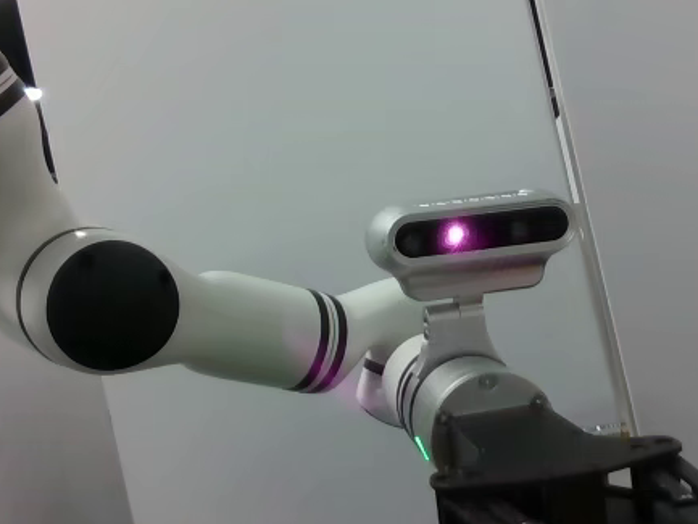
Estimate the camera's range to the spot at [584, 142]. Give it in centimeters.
66.5cm from the camera.

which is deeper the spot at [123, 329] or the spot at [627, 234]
The spot at [627, 234] lies farther out.

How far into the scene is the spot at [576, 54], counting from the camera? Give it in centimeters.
Approximately 66.8cm.

